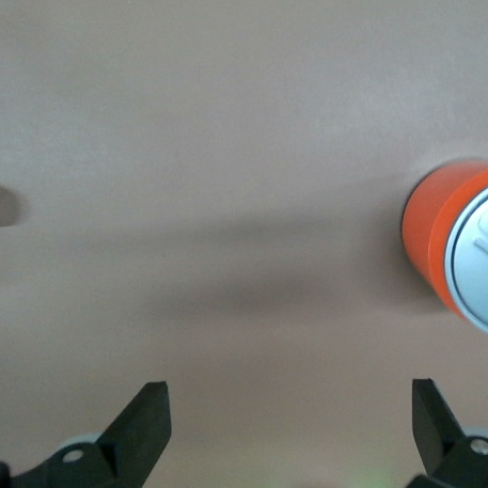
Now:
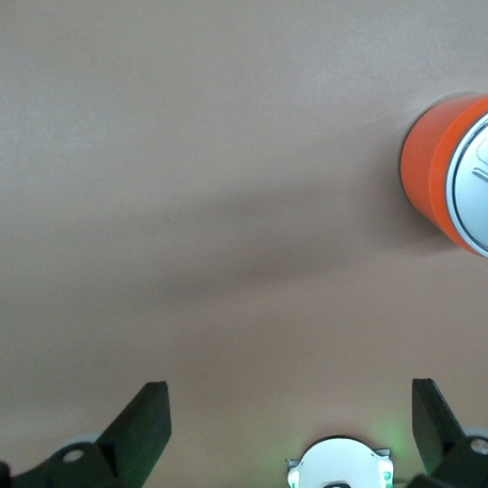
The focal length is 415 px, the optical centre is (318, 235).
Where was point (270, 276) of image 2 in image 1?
[261, 321]
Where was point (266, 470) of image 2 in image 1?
out of view
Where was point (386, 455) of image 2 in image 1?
out of view
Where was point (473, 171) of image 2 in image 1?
[474, 242]
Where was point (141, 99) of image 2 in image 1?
[151, 135]
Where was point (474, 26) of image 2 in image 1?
[485, 94]
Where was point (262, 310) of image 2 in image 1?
[249, 355]
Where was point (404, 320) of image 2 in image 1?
[394, 380]
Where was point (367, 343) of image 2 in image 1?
[355, 400]
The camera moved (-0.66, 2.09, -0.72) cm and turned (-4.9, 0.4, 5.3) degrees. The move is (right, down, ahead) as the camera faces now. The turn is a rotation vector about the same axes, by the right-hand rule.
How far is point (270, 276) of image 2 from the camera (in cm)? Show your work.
Match in image 1: (261, 321)
Lens distortion: small
Corrected for the turn = (261, 321) rotated by (4.9, -0.4, -5.3) degrees = (265, 290)
Parallax in y = 290 - 276 = 14 px
Pixels from centre = 290 - 235 = 55 px
Depth = (focal length * move down - pixels from centre * move ahead) / parallax = (415 * 2.09 - 55 * (-0.72)) / 14 = (867.35 - (-39.6)) / 14 = 906.95 / 14 = 64.8 cm
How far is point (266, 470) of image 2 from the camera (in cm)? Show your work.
Match in image 1: out of view, so can't triangulate
Estimated depth ≈ 75.0 cm
